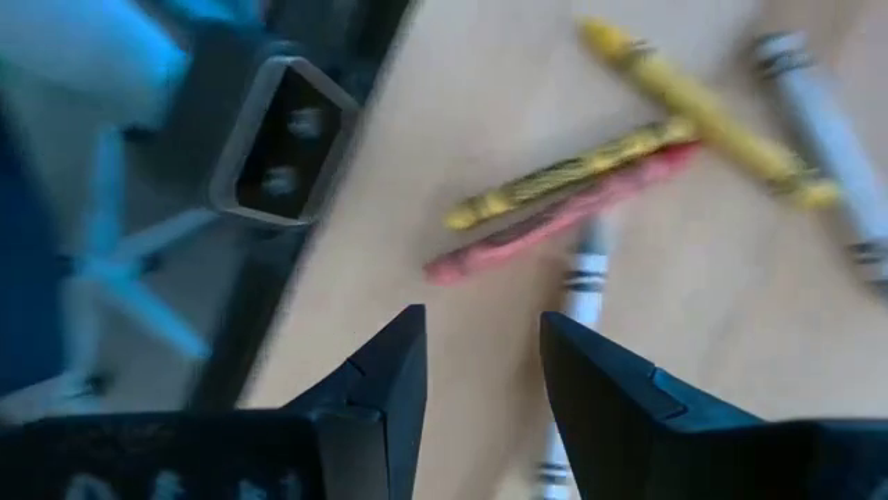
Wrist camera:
What left-right and up-down translation of the end effector aligns it with the red crayon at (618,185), leaving depth alone?
1. left 4.2 cm / down 2.5 cm 2. left 4.2 cm / up 2.5 cm 3. right 4.2 cm / down 2.5 cm 4. right 4.2 cm / up 2.5 cm
4. right 4.2 cm / up 2.5 cm
How much farther forward along the gripper's pointing direction is the red crayon than the fingertips?
1. 3.2 cm 2. 4.6 cm 3. 2.3 cm
2. 4.6 cm
